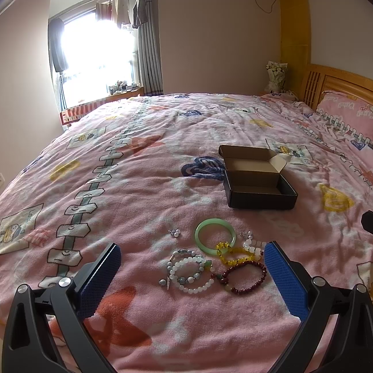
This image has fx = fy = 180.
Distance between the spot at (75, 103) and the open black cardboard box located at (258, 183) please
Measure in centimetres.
316.8
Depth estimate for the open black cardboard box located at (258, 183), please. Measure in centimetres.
41.6
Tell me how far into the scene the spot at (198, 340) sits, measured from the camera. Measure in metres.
0.164
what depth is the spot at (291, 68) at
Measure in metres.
1.427
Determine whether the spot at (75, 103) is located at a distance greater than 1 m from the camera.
Yep.
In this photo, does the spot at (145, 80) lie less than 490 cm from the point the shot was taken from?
Yep.
